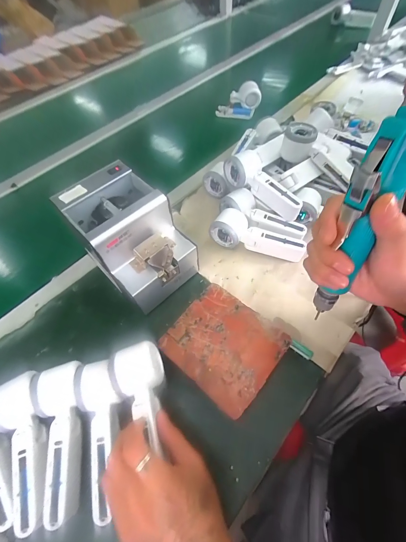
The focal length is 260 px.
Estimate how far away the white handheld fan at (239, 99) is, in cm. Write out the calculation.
Endpoints: (253, 81), (220, 117)
Actual size ≈ 14.7 cm
Size in the image = √((253 - 220)² + (117 - 81)²) = 49 px
Depth = focal length · actual size / size in the image = 260 · 14.7 / 49 = 78.0 cm
